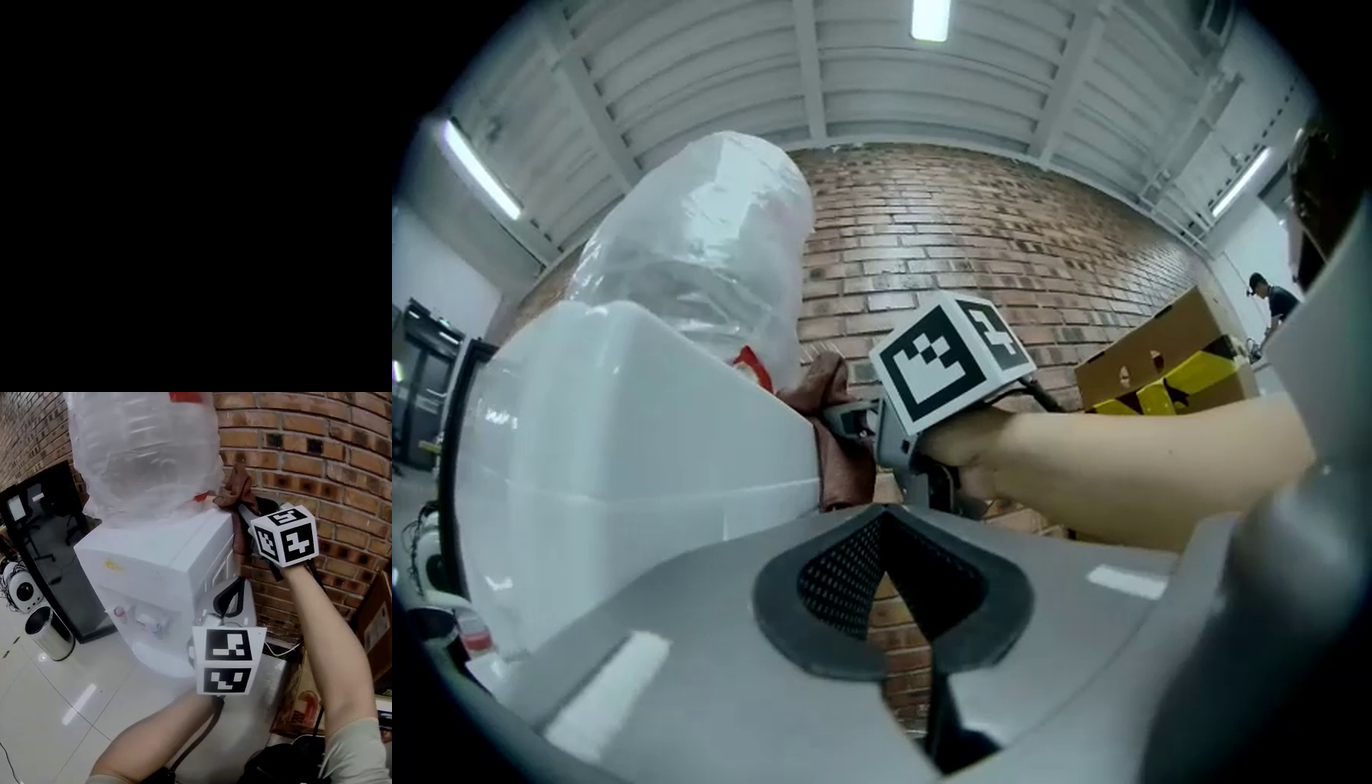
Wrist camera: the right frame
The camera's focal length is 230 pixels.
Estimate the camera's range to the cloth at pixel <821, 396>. 23cm.
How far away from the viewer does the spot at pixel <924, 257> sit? 60cm.
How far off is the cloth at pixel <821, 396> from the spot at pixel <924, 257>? 57cm.
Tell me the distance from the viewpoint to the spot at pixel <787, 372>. 24cm.
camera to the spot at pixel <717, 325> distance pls 15cm.
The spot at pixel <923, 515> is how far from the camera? 9cm.
